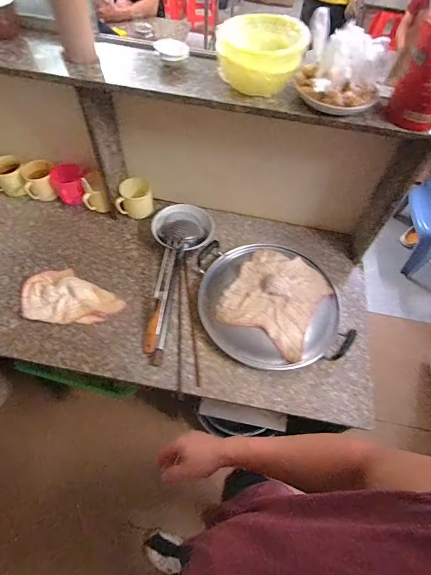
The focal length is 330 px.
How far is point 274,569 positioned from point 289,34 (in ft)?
2.93

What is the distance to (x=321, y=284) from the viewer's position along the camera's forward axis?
916 millimetres

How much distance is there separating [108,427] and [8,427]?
1.422 feet

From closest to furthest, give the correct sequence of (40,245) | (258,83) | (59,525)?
(258,83), (40,245), (59,525)

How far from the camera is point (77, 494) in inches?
60.63

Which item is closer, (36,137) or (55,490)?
(36,137)

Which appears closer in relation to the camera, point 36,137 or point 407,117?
point 407,117

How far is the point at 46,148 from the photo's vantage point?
3.447 ft

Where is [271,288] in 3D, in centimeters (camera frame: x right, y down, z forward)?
(14.4, 0.2, 85.3)

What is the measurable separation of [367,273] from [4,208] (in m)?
1.78

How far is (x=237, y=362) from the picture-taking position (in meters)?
0.86

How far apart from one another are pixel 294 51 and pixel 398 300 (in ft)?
5.25

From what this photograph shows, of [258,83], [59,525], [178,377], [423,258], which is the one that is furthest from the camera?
[423,258]

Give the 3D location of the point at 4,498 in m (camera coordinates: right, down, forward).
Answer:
(-0.918, 0.921, 1.451)

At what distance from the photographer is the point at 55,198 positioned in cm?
110.0

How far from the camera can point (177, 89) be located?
0.73 metres

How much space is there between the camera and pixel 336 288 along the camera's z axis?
38.58 inches

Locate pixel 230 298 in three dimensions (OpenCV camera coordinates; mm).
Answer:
(40, 29, 867)

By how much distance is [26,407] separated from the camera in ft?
4.97

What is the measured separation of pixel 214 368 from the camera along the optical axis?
2.784 feet

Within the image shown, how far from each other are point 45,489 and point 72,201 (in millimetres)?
1301

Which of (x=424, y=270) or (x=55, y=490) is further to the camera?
(x=424, y=270)

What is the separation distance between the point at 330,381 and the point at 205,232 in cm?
54.8
